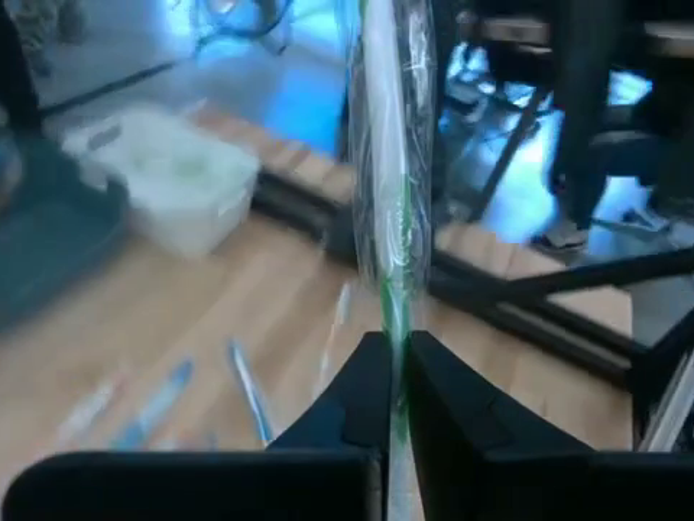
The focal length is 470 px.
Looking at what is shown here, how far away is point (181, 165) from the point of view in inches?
23.37

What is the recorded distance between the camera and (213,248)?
0.564 meters

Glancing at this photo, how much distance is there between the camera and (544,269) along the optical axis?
671mm

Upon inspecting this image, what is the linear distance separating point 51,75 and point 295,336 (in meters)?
2.478

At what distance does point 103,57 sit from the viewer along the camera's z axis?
253.1cm

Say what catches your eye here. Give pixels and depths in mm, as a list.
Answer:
- green-accented toothbrush [391, 188]: 100 mm

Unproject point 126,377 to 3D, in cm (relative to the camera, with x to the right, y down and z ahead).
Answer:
(-20.4, 10.8, 43.7)

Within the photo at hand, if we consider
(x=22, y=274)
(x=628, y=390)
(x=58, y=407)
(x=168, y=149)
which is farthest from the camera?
(x=168, y=149)

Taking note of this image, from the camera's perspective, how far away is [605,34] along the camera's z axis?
17.7 cm

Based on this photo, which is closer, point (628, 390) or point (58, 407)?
point (58, 407)

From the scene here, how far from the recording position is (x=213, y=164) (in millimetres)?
589

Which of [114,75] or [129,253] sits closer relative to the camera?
[129,253]

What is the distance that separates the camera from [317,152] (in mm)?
781

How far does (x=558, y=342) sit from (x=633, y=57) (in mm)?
447

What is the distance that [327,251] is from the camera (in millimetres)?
614

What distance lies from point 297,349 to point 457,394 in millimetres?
435

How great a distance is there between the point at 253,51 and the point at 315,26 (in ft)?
2.346

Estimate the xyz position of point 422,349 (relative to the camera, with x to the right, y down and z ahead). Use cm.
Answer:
(1.5, 1.8, 9.3)
